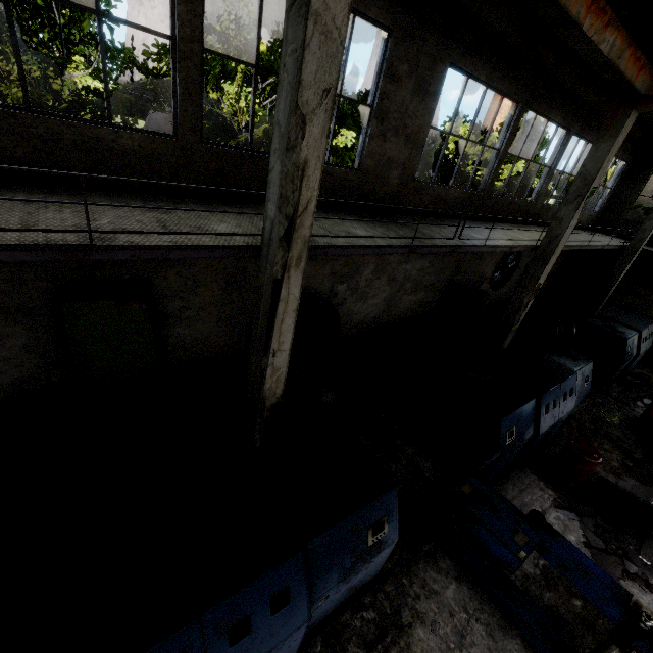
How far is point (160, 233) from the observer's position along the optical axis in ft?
12.2

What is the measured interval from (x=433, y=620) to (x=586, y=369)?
7.35 m

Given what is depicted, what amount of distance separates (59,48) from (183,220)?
9.25 meters

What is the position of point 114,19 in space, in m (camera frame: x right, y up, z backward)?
(-2.86, 4.14, -4.41)

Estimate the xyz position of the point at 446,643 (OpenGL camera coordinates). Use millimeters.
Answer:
(1615, -4268, -4398)

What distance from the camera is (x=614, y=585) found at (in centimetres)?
390

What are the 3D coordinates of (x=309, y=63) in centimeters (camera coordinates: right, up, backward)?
(-17, 260, -323)

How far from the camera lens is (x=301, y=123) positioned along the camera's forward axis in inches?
139

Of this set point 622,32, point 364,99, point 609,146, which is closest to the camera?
point 622,32

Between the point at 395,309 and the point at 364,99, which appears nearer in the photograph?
the point at 395,309

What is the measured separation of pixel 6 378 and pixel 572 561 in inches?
358

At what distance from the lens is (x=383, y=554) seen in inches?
173

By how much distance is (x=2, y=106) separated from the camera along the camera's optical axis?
4234 mm

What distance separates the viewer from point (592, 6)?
512 centimetres

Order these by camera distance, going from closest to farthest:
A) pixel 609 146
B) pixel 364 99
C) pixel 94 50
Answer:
pixel 609 146
pixel 94 50
pixel 364 99

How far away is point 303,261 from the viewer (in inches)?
174

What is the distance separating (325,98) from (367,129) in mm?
4540

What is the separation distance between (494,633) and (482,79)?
11.6 metres

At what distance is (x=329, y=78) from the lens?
3.40 m

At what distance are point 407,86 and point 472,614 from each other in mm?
9978

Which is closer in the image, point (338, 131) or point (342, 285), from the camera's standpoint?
point (342, 285)

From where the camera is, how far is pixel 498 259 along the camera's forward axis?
14195mm

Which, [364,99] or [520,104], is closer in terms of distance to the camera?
[520,104]
